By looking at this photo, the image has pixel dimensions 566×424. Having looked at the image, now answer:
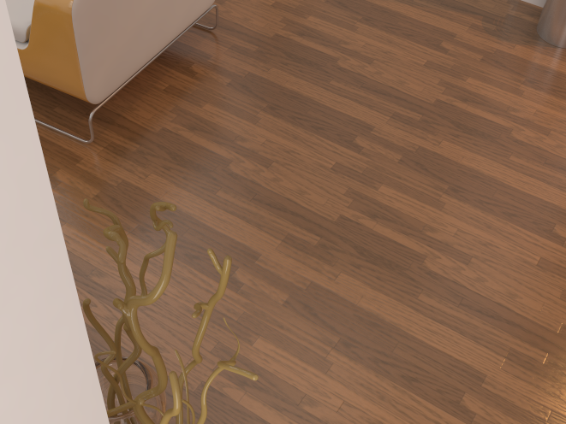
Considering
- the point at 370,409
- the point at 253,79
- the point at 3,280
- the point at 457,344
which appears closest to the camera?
the point at 3,280

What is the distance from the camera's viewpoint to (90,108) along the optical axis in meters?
3.00

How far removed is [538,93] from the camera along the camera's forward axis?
3.20 meters

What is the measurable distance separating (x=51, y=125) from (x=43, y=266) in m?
2.38

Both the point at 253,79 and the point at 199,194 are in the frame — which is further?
the point at 253,79

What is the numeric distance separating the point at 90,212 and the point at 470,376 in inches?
53.6

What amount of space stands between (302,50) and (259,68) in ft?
0.78

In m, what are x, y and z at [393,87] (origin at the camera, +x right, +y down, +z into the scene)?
(0.46, -0.52, 3.18)

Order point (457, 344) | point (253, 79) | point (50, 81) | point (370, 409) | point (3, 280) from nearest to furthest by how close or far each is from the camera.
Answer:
point (3, 280), point (370, 409), point (457, 344), point (50, 81), point (253, 79)

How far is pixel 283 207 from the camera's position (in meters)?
2.68

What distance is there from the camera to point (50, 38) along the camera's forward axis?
8.34 ft

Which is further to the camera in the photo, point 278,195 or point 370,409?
point 278,195

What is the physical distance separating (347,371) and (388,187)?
2.60 feet

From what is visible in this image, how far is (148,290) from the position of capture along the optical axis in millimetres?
2413

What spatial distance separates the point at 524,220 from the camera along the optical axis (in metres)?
2.69

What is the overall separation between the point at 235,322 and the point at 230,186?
1.93 feet

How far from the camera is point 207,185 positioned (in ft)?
8.99

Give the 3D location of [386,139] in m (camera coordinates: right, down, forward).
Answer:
(0.40, -0.28, 2.95)

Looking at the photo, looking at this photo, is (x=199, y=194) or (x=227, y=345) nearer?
(x=227, y=345)

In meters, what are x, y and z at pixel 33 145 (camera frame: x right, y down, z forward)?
(-0.20, -0.05, 0.59)

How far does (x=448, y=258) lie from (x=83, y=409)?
6.12 feet

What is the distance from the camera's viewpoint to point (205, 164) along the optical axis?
281 cm

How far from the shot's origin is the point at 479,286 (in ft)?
8.14
